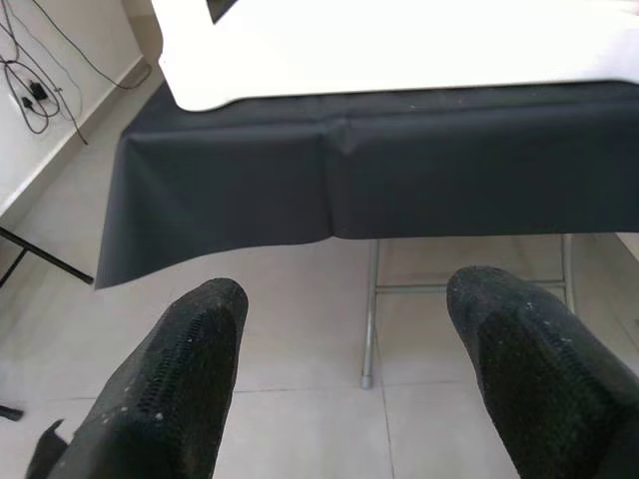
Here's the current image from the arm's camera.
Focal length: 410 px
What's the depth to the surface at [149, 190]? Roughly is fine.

13 in

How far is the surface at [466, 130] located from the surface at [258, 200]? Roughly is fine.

6 in

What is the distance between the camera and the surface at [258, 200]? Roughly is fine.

13 in

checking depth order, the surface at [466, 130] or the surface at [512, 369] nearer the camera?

The surface at [512, 369]

